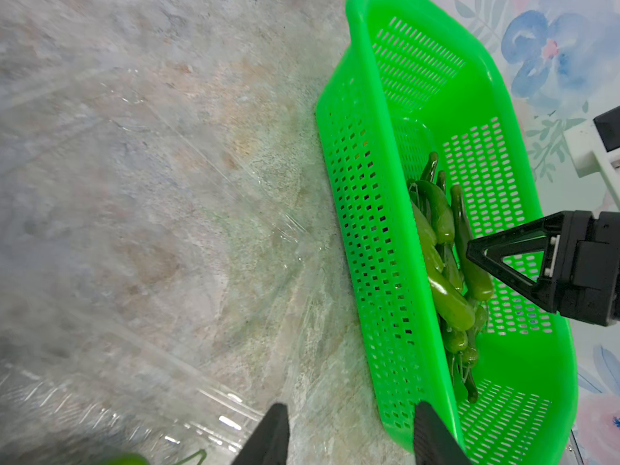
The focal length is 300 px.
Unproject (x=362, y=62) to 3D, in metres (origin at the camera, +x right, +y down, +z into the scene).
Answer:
(0.033, -0.096, 0.183)

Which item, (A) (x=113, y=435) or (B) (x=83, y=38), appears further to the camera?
(B) (x=83, y=38)

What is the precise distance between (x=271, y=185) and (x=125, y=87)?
0.101 meters

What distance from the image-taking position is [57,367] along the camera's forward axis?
0.156m

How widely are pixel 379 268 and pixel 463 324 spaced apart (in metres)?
0.092

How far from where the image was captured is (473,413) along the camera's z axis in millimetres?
276

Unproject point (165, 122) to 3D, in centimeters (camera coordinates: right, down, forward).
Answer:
(-8.9, -6.5, 20.9)

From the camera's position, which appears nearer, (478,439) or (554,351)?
(478,439)

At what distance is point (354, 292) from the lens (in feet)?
0.870

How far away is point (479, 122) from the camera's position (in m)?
0.353

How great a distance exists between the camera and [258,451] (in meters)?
0.073

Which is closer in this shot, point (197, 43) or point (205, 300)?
point (205, 300)

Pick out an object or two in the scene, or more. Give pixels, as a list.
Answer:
- clear container (136, 416)

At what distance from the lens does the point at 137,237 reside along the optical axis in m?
0.185

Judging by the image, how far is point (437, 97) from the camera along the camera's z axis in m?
0.354

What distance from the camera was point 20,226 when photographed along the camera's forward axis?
16.1cm

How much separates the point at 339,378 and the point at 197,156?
0.604ft

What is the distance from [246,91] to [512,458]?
34.7 cm
